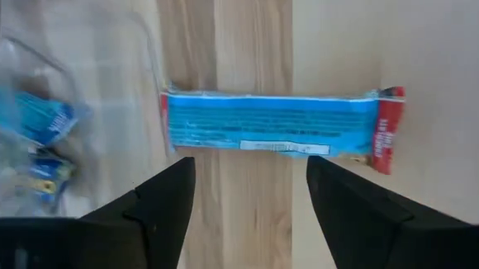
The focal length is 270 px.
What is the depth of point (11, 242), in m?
0.035
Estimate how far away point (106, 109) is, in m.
0.185
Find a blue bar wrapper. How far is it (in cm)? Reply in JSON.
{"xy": [30, 116], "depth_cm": 17.8}
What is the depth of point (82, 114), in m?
0.191
